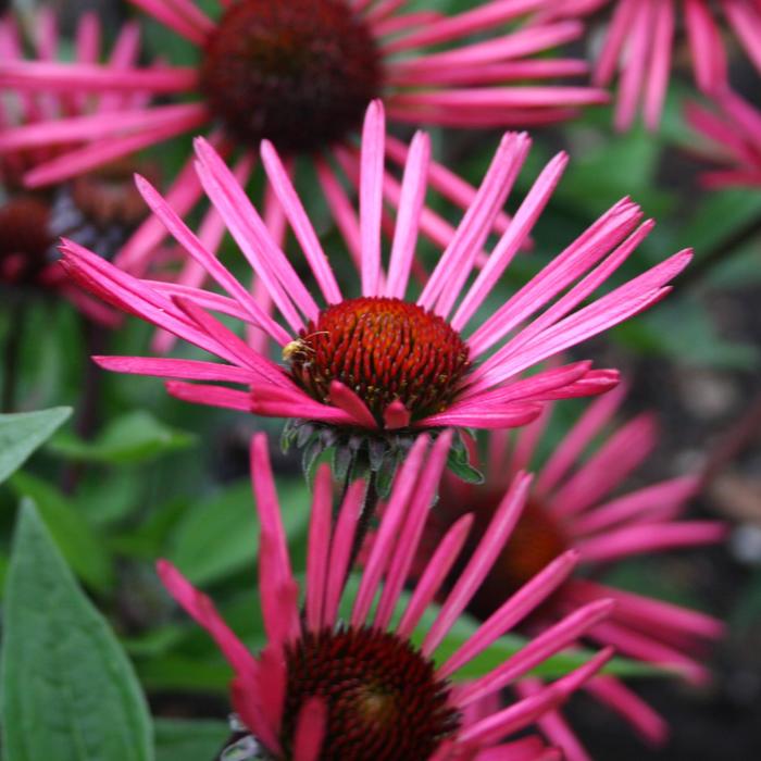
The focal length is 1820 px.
1. If you measured the longest edge of the spiky flower disc at (382, 356) and of the purple-pink flower head at (388, 314), which would be greater?
The purple-pink flower head.
2. how far away is the green leaf at (125, 441) from the camera in this shot
Roughly 412 mm.
3. For this image, determine the depth of the spiky flower disc at (382, 356).
Roughly 314 mm.
4. How far back from the lens is the purple-pink flower head at (388, 314)?
Roughly 318 mm.
